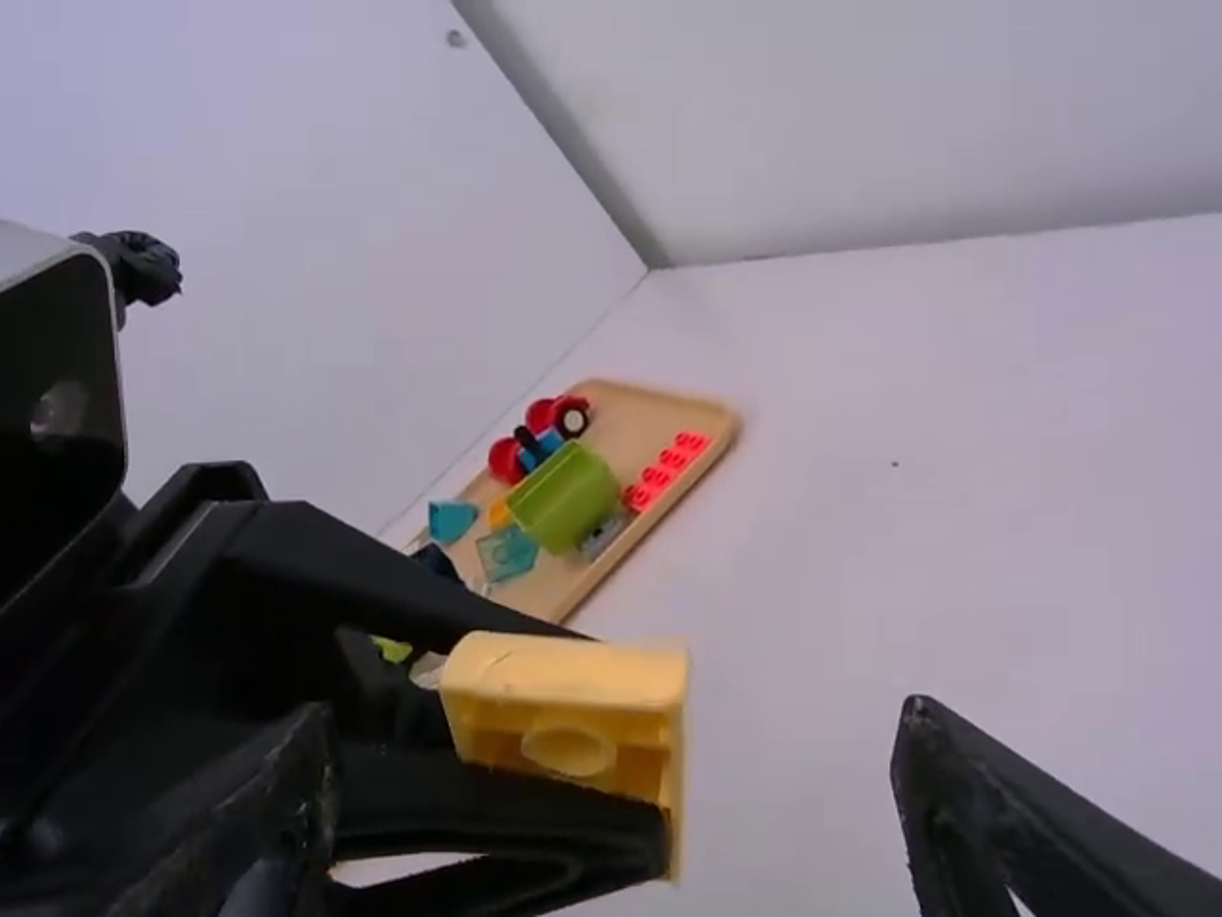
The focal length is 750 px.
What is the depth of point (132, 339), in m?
0.64
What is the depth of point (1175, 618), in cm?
22.7
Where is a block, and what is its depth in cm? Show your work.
Pixel: (579, 711)
Edges: (455, 745), (682, 764)
Apparent size = √((682 - 455)² + (764 - 745)²) = 228 px
Actual size ≈ 3.1 cm
Depth = focal length × actual size / apparent size = 750 × 3.1 / 228 = 10.2 cm
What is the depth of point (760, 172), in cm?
61.8
